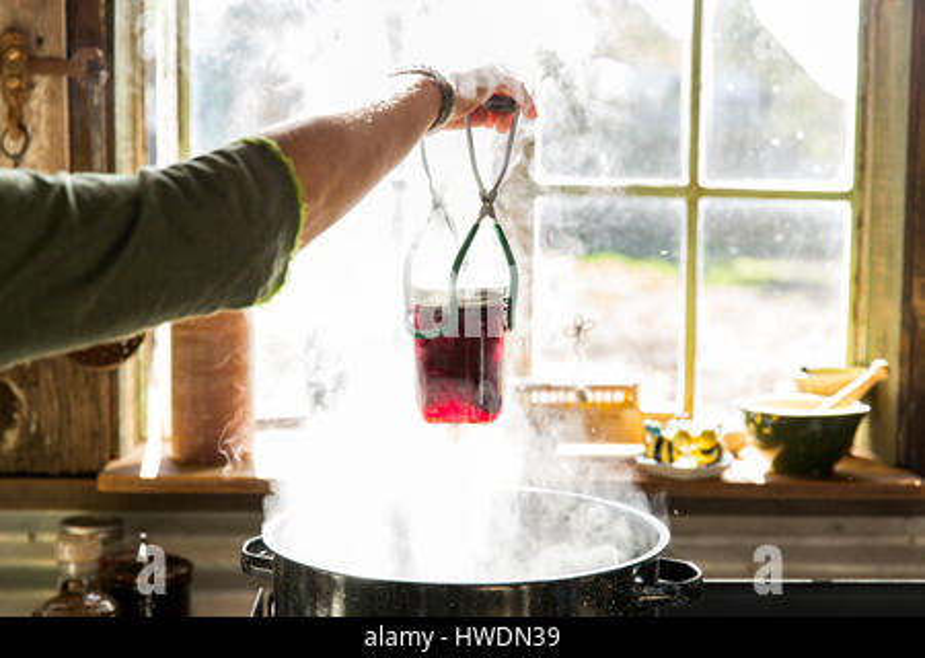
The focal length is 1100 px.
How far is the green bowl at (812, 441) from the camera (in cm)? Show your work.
Opposite edges: (741, 403), (868, 414)
Actual size across the line of sight ~ 21.2 cm
Size in pixels = sqrt((868 - 741)**2 + (414 - 403)**2) = 127 px
Depth = focal length * actual size / size in pixels = 1100 * 21.2 / 127 = 183.6 cm
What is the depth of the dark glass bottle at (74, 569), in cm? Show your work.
Opposite edges: (33, 611), (117, 611)
Actual size across the line of sight ~ 13.1 cm
Size in pixels = 117 - 33 = 84 px
Depth = focal length * actual size / size in pixels = 1100 * 13.1 / 84 = 171.5 cm
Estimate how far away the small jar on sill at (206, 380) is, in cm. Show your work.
Opposite edges: (213, 314), (212, 466)
Actual size across the line of sight ~ 25.8 cm
Size in pixels = sqrt((213 - 212)**2 + (466 - 314)**2) = 152 px
Depth = focal length * actual size / size in pixels = 1100 * 25.8 / 152 = 186.7 cm
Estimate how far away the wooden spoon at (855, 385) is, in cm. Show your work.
Opposite edges: (827, 409), (887, 360)
Actual size across the line of sight ~ 13.3 cm
Size in pixels = sqrt((887 - 827)**2 + (409 - 360)**2) = 77 px
Depth = focal length * actual size / size in pixels = 1100 * 13.3 / 77 = 190.0 cm
